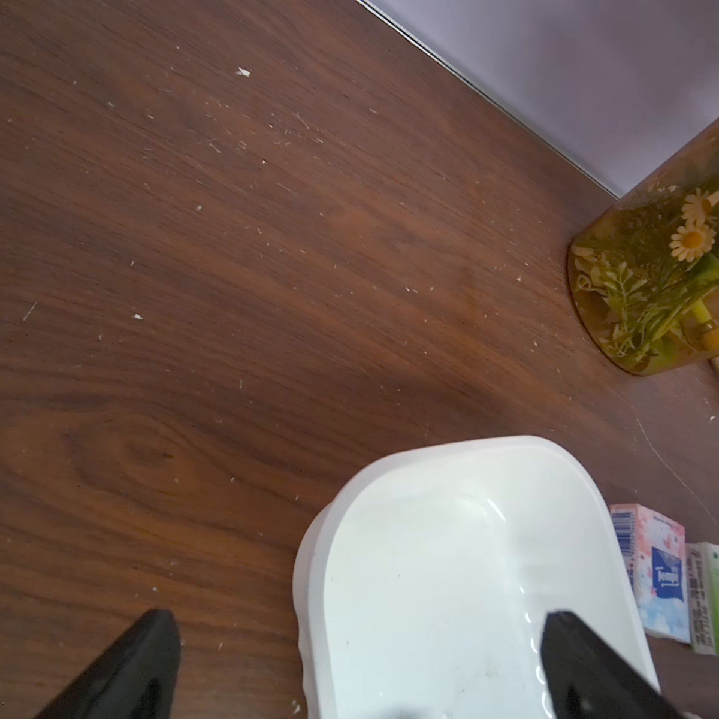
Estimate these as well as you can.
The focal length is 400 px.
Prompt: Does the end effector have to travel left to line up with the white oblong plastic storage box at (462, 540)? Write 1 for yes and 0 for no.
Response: 0

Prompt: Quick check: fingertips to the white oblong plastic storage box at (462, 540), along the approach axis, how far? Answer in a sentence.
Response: The forward distance from the fingertips along the gripper's axis to the white oblong plastic storage box at (462, 540) is 114 mm.

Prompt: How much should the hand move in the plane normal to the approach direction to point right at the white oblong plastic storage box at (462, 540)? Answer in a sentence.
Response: In the gripper's own frame, pointing the fingers straight at the white oblong plastic storage box at (462, 540) calls for a shift of 55 mm to the right and 94 mm down.

